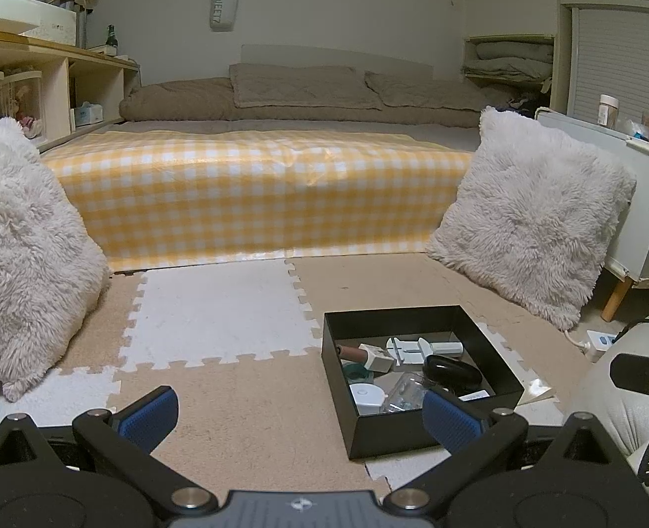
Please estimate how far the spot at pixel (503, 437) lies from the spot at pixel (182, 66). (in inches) Around 83.4 in
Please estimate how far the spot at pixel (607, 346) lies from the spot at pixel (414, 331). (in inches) Around 14.9 in
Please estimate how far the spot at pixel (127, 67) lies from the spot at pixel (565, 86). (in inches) Around 82.9 in
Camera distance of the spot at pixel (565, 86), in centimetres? Around 139.1 cm
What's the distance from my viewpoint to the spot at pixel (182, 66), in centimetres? Around 169.2 cm
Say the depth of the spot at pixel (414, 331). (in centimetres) Around 49.9 cm
